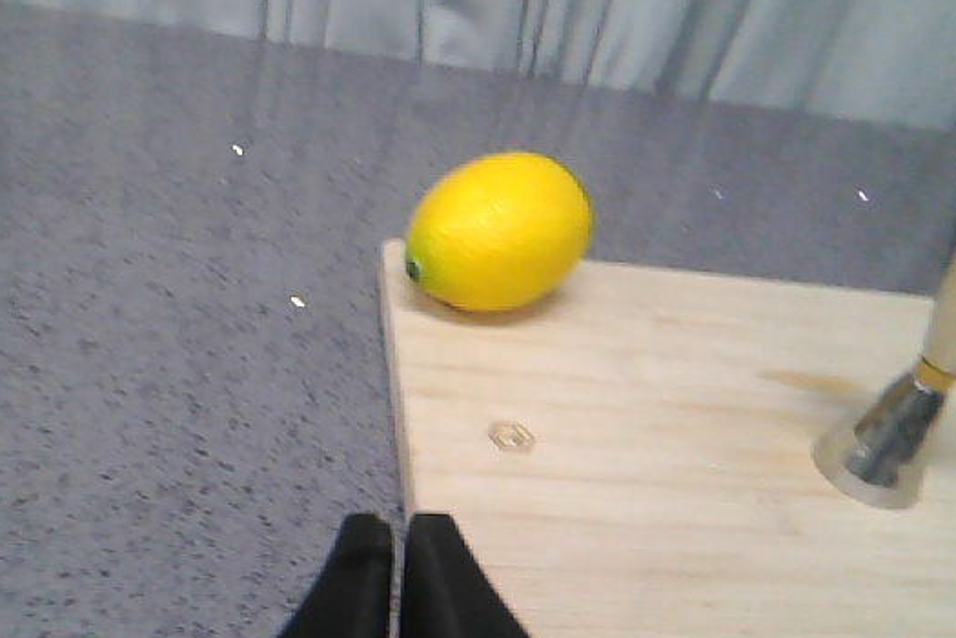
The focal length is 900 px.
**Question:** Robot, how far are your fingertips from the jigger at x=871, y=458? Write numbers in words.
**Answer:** Twenty-nine centimetres.

